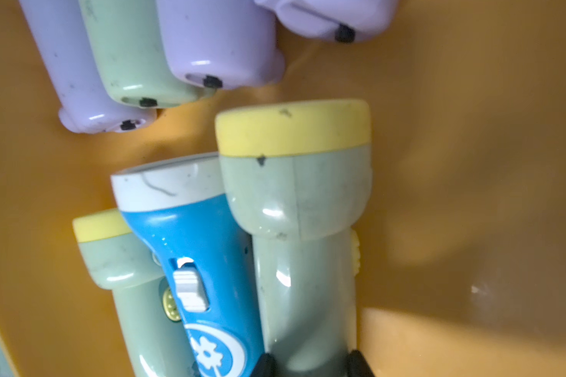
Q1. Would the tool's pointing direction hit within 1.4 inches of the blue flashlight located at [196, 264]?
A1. no

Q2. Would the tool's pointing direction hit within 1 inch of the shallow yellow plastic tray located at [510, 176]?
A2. no

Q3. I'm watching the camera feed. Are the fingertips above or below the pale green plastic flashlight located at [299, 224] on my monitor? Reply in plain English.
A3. The fingertips appear below the pale green plastic flashlight located at [299, 224] in the photo.

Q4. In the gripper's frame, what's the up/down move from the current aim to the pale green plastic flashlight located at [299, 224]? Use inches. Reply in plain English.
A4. 2.2 inches up.

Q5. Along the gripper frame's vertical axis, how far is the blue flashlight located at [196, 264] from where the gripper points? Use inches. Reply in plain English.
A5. Shift 1.3 inches up.

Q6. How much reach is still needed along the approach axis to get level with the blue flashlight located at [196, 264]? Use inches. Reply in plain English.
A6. 0.4 inches or so.

